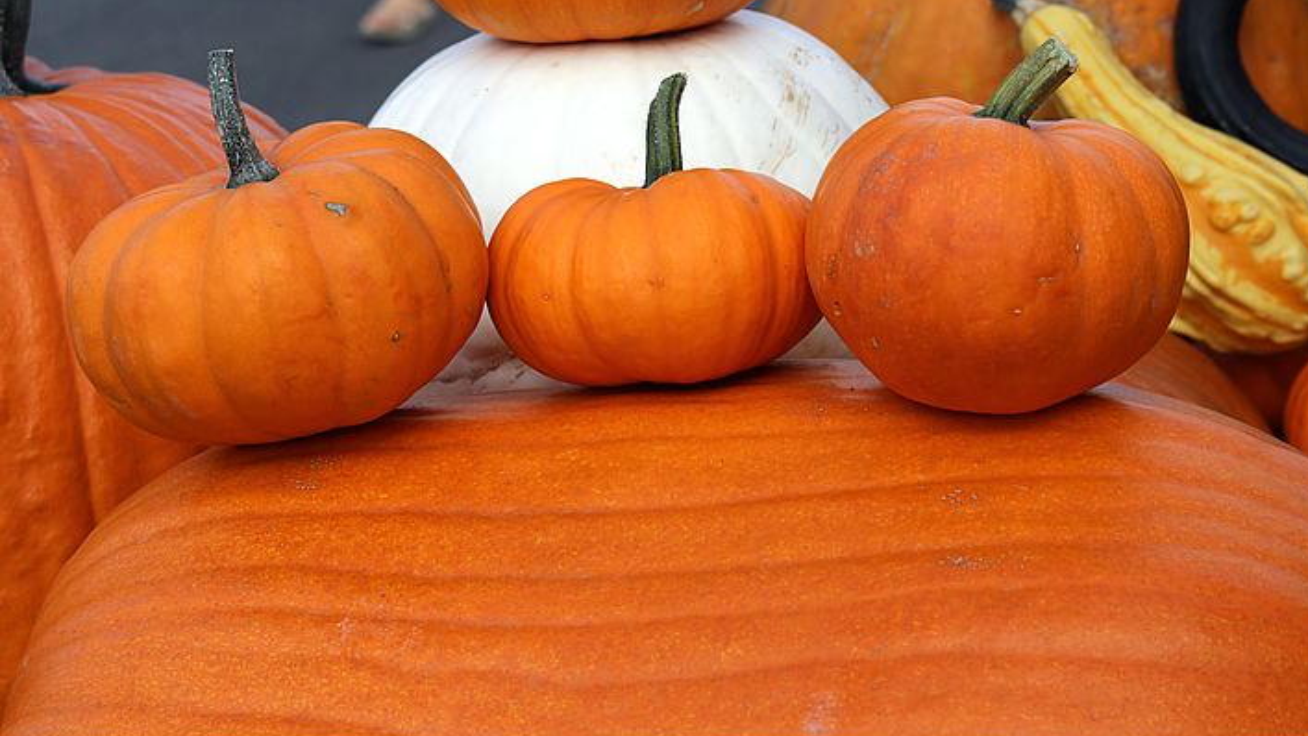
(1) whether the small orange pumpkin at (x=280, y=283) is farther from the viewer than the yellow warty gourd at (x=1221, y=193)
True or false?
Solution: false
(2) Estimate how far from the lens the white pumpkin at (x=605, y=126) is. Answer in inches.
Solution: ~35 inches
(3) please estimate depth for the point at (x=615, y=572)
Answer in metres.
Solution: ~0.77 metres
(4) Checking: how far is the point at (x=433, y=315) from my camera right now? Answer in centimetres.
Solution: ~80 centimetres
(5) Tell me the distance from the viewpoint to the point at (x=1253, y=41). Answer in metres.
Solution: ~1.08 metres
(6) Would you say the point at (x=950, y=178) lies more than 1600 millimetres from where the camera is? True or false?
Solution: false
